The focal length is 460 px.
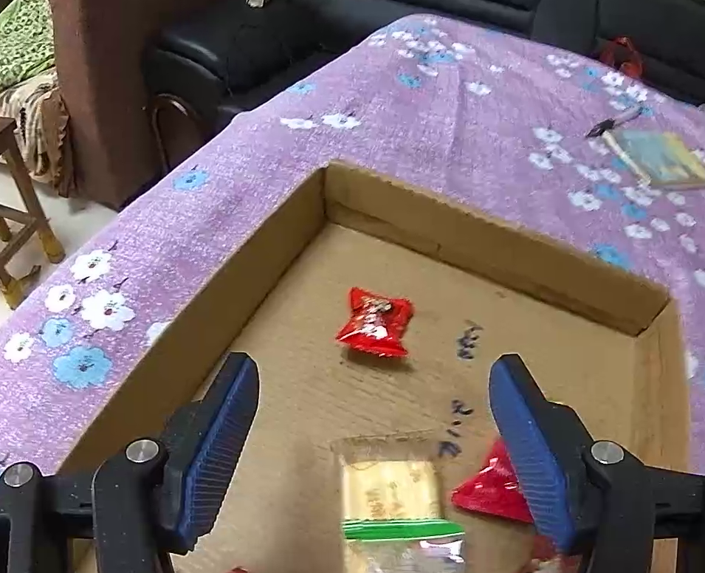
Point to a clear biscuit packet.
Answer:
[392, 490]

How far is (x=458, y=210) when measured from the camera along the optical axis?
220 millimetres

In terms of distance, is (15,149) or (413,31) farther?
(15,149)

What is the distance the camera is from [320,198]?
243mm

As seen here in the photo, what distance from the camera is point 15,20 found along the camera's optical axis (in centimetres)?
150.3

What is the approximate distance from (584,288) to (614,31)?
1265 mm

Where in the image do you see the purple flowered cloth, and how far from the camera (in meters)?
(305,131), 0.308 meters

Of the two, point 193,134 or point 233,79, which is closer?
point 233,79

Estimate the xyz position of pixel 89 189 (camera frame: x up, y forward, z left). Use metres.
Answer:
(0.290, 1.259, 0.851)

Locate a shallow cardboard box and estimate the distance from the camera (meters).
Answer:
(498,241), 0.221 meters

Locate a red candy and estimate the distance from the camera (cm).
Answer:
(373, 322), 19.8 cm

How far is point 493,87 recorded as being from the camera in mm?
412

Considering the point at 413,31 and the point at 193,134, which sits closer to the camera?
the point at 413,31

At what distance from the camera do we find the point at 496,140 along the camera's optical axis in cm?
34.2

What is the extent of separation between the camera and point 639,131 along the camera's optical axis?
373 millimetres

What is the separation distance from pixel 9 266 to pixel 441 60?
1333mm

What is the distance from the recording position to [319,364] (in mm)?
199

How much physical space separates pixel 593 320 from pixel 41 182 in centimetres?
169.9

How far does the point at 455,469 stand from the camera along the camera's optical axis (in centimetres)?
17.0

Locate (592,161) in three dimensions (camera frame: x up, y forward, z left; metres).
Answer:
(0.104, 0.340, -0.207)

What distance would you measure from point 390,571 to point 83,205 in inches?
60.35
